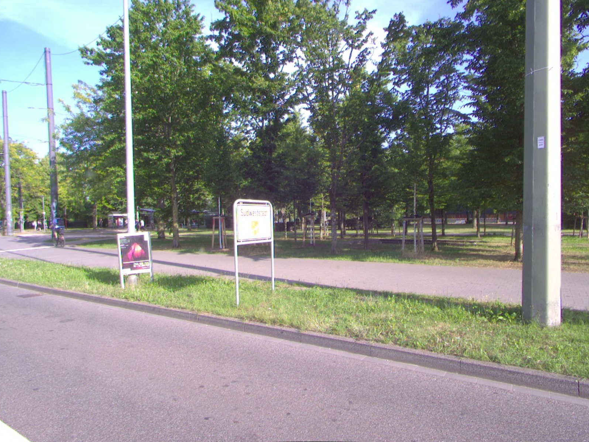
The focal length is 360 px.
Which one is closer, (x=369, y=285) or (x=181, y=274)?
(x=369, y=285)

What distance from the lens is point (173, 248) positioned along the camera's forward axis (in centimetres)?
1795

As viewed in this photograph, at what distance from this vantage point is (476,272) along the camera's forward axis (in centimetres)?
839

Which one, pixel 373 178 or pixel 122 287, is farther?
pixel 373 178

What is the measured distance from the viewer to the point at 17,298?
8.12 m

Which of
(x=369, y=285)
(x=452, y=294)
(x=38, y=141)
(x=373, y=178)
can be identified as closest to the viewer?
(x=452, y=294)

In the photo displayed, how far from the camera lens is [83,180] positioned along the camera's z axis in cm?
2291

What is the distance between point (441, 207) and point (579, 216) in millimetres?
16221

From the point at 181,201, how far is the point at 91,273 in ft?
36.8

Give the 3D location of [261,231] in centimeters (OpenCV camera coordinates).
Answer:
(-59, 18, 665)

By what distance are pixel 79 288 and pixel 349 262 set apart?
22.3ft

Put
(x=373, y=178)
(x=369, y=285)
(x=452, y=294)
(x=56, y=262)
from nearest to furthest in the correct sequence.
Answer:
1. (x=452, y=294)
2. (x=369, y=285)
3. (x=56, y=262)
4. (x=373, y=178)

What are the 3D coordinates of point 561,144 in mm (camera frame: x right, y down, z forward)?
(3384, -931, 4416)

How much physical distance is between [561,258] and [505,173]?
5.67 m

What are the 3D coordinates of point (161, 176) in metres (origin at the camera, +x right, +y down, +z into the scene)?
(-7.57, -2.44, 21.10)

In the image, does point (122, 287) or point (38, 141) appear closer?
point (122, 287)

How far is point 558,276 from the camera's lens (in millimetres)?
4363

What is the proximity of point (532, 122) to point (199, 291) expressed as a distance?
6.24 meters

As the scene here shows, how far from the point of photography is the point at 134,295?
7207 mm

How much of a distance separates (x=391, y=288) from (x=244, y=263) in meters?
5.45

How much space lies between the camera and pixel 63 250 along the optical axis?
1821cm

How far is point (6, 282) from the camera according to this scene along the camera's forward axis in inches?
407

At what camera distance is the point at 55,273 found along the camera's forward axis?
10665mm
